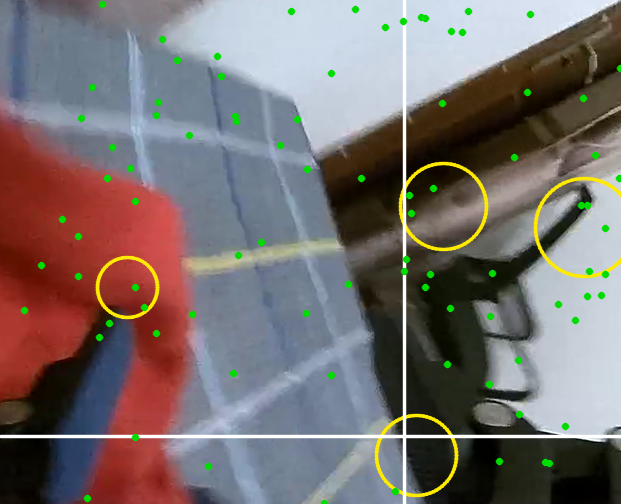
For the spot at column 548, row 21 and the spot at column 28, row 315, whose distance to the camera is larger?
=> spot at column 548, row 21
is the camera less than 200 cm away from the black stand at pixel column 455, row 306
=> Yes.
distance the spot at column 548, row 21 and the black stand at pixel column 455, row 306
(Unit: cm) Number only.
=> 79.1
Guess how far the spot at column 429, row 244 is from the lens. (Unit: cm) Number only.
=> 125.5
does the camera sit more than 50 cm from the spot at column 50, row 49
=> No.
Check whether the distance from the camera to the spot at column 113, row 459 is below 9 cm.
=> No.
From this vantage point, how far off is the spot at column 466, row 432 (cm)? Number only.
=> 8.2
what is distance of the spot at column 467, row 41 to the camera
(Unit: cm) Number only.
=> 60.5
